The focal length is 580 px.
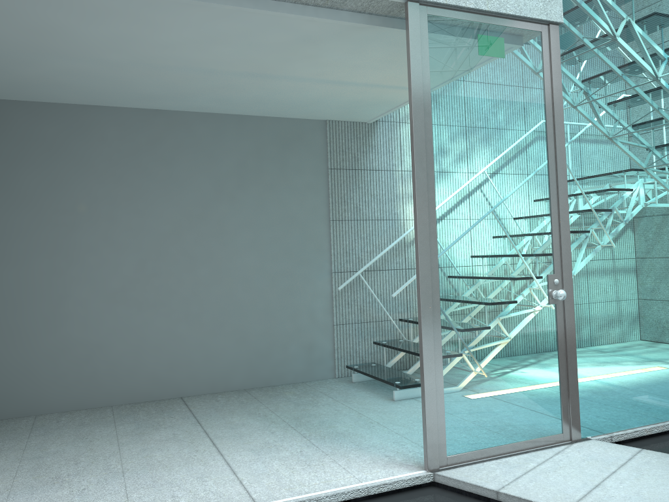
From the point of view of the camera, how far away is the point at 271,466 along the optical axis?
260 cm

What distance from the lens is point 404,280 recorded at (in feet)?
15.5

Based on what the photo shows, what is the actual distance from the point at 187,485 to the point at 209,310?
1.79 metres

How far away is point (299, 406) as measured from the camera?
3.64 meters

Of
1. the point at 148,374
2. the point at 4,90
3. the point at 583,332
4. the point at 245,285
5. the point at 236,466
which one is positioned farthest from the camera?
the point at 245,285

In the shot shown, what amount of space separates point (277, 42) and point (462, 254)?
1.38 m

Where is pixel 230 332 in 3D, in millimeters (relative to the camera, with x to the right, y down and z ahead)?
(-743, 728, 4157)

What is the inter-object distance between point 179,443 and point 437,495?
1.36 meters

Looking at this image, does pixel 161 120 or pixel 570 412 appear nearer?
pixel 570 412

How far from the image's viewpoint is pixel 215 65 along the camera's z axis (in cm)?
319

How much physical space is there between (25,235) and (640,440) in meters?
3.74

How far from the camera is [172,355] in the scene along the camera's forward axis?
3989 millimetres

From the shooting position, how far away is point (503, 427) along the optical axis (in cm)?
263

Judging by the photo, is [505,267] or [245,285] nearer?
[505,267]

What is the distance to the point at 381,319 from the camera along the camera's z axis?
4622 millimetres

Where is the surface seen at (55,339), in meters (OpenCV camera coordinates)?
(-1.79, 0.70, 3.71)

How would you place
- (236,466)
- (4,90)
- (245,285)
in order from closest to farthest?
1. (236,466)
2. (4,90)
3. (245,285)

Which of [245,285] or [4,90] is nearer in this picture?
[4,90]

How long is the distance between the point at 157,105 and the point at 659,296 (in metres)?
3.28

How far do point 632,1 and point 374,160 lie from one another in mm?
2125

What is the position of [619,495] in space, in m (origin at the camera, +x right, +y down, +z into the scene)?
(1.06, 0.99, 2.15)

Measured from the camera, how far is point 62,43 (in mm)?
2792

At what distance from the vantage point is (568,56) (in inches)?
115
